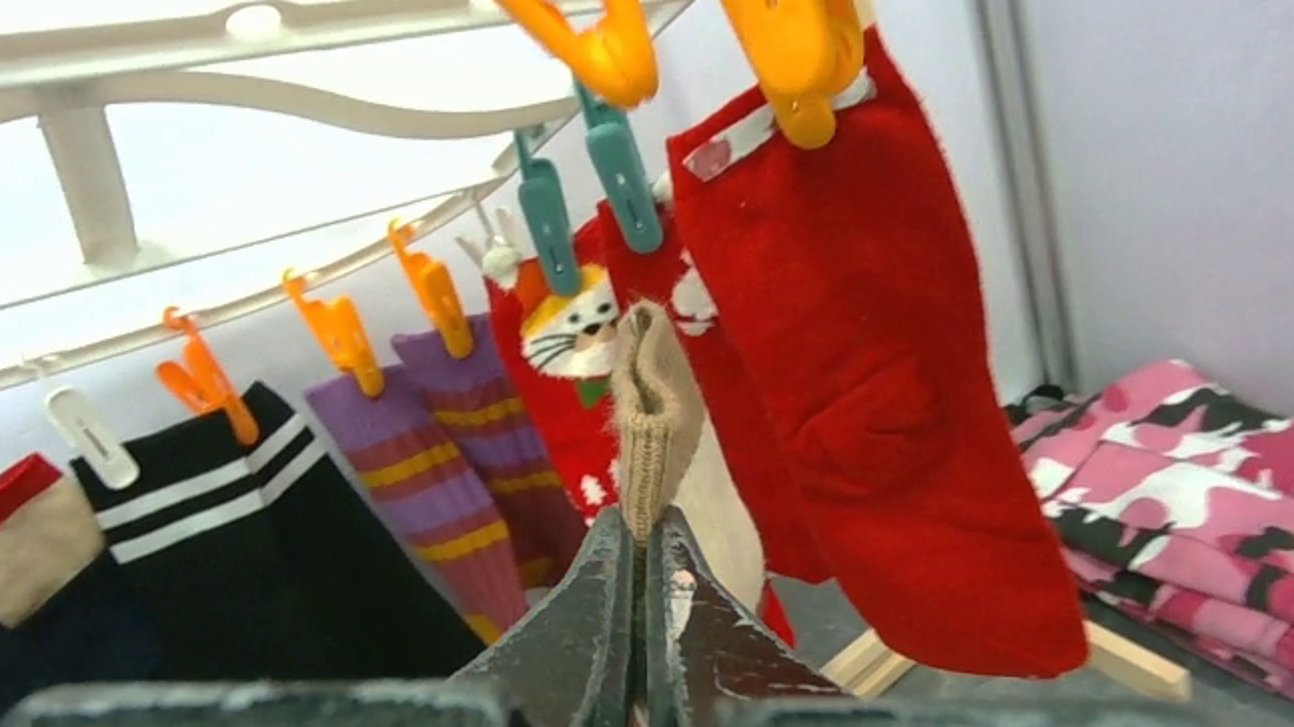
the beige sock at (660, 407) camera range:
12.8 cm
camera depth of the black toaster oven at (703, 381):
No black toaster oven in view
